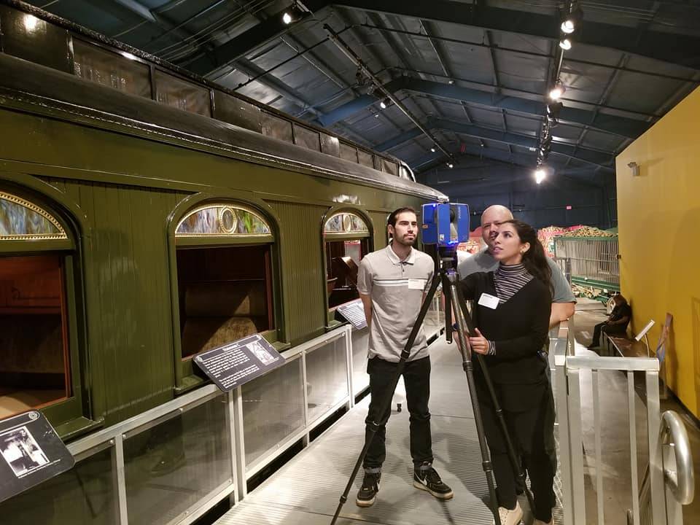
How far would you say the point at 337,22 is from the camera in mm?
10055

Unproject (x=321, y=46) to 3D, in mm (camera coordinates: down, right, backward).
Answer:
(-4906, -654, -10672)

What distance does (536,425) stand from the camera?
109 inches

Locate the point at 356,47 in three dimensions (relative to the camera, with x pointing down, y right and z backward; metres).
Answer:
(-5.32, 0.15, -11.64)

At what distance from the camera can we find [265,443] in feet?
13.1

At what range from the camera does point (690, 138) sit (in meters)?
5.82

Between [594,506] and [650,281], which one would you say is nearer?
[594,506]

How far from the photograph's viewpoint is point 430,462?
350cm

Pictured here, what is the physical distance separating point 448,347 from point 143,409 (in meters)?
5.82

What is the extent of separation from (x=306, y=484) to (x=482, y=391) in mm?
1726

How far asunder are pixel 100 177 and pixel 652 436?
3.10 meters

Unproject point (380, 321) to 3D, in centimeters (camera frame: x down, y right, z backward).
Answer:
(42, 22, -334)

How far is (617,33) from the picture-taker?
793 cm

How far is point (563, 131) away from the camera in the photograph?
15828 mm

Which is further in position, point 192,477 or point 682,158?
point 682,158

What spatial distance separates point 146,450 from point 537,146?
18.6m

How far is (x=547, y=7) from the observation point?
310 inches

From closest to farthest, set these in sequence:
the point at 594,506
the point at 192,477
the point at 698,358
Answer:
the point at 192,477 < the point at 594,506 < the point at 698,358

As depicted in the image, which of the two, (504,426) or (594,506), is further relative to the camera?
(594,506)

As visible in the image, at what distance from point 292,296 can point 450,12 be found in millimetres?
6613

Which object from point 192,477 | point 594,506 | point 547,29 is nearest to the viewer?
point 192,477

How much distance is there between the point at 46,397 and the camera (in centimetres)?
314

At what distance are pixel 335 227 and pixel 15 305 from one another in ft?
10.5
